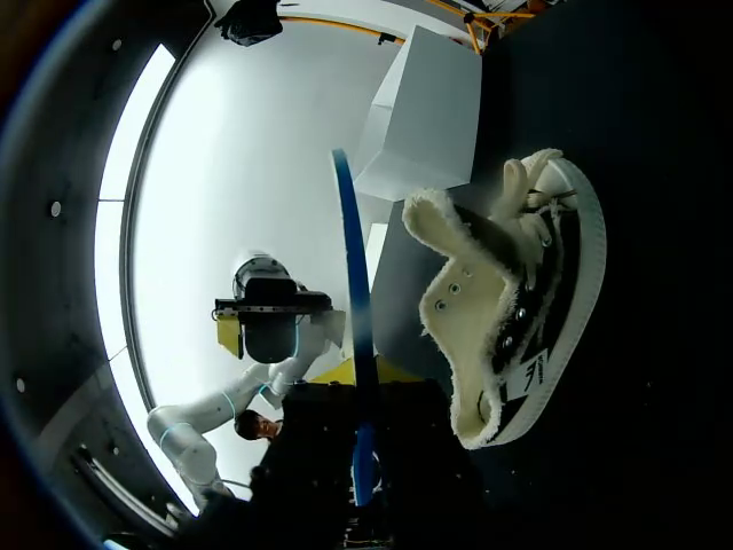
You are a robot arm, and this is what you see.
From where the picture was taken, point (394, 187) is about 0.49 m away.
For the shoe at (504, 332) versus point (377, 203), the deeper object is point (377, 203).
Measured point to point, the shoe at (504, 332) and the insole at (356, 332) are 0.08 m apart.
